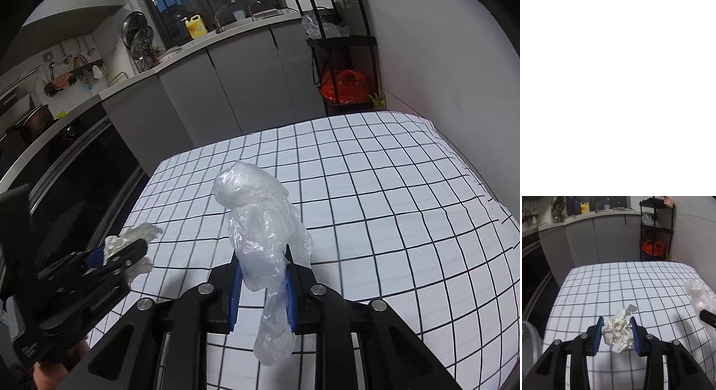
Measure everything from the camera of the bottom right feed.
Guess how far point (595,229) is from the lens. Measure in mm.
Roughly 829 millimetres.
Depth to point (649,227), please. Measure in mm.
Roughly 598 millimetres.
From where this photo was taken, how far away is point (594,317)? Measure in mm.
Roughly 229 millimetres.
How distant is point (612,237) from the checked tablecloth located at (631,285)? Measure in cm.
Roughly 88.1 centimetres.
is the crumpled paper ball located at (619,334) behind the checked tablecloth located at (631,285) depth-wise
No.
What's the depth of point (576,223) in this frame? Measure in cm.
Roughly 73.2 centimetres.
